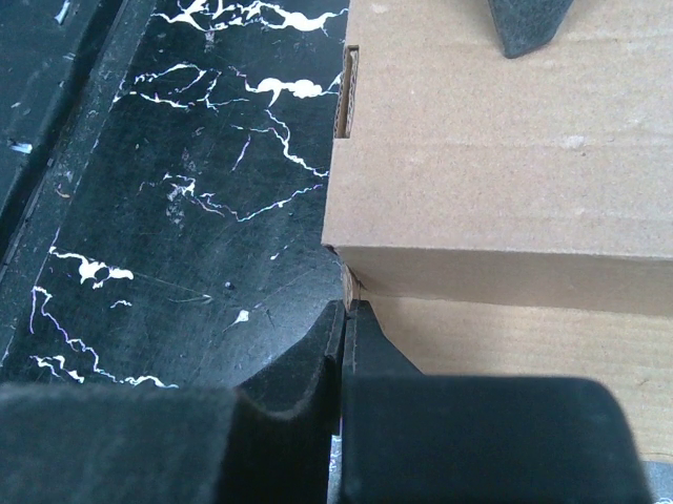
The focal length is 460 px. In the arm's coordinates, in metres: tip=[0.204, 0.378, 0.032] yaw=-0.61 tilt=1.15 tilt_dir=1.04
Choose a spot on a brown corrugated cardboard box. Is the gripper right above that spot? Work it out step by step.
Brown corrugated cardboard box: pixel (569, 225)
Going straight down, the gripper lands at: (355, 316)
Error right in the picture ≈ 0.061 m
Error up in the picture ≈ 0.014 m
Picture right, in the arm's axes = (cos(yaw), sin(yaw)) = (cos(-0.61), sin(-0.61)) = (0.820, -0.573)
Picture up, in the arm's axes = (-sin(yaw), cos(yaw)) = (0.573, 0.820)
Move = error right × picture right + error up × picture up = 0.061 × (0.820, -0.573) + 0.014 × (0.573, 0.820) = (0.058, -0.023) m
Goal = tip + move = (0.204, 0.378) + (0.058, -0.023) = (0.262, 0.355) m
Length of the move = √(0.058² + (-0.023)²) = 0.062 m
Lined up (within 0.02 m)? 0.062 ≥ 0.02, so no
